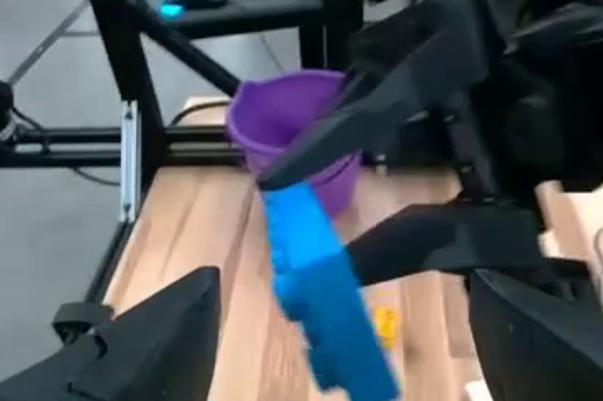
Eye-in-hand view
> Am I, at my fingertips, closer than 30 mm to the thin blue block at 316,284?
Yes
